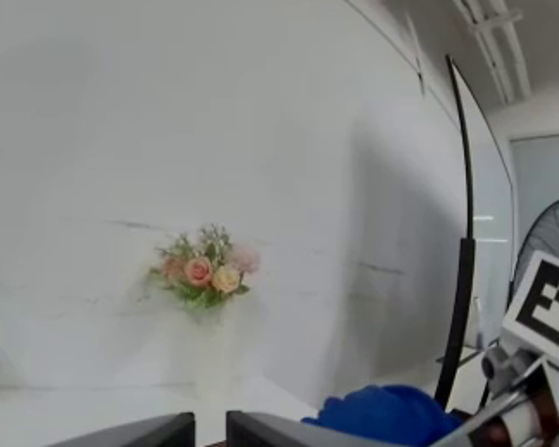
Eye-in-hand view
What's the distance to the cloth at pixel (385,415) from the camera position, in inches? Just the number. 5.9
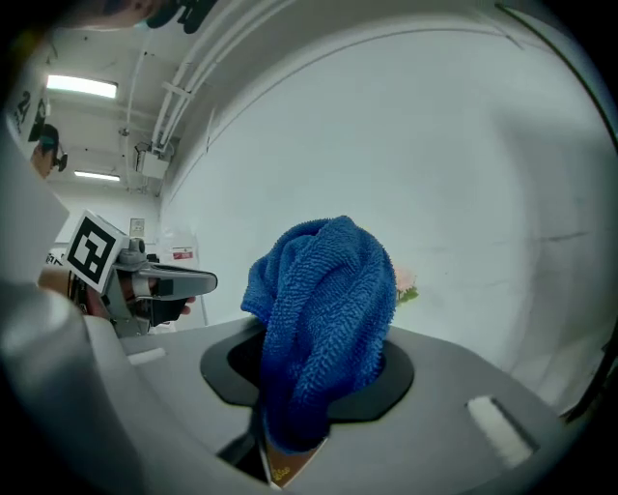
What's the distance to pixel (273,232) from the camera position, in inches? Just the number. 24.0
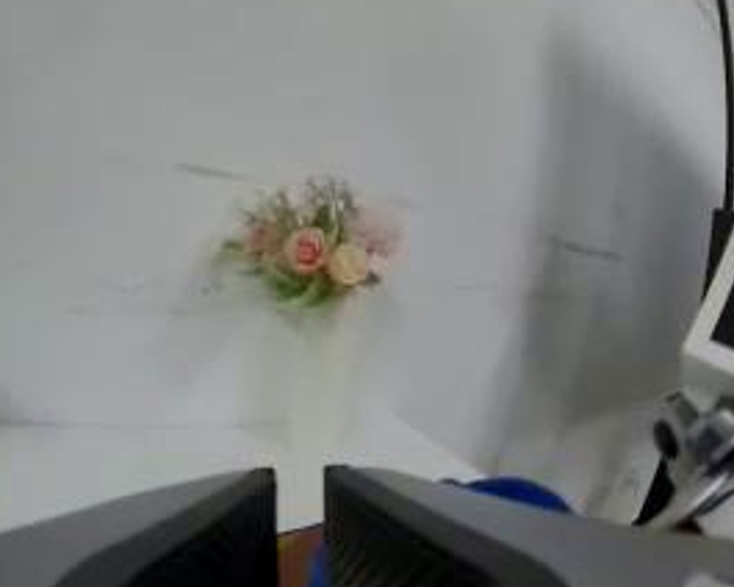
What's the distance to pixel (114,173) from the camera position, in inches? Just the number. 14.4
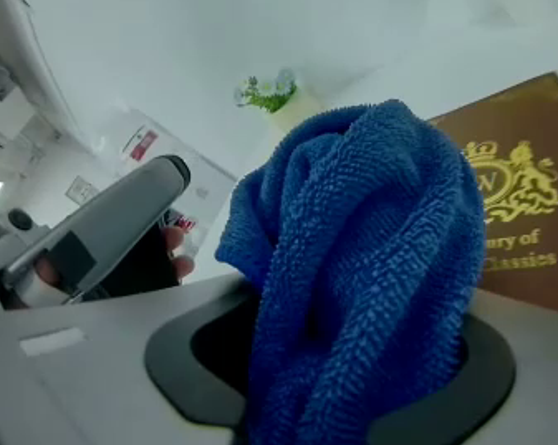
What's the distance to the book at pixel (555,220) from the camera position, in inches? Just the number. 3.1
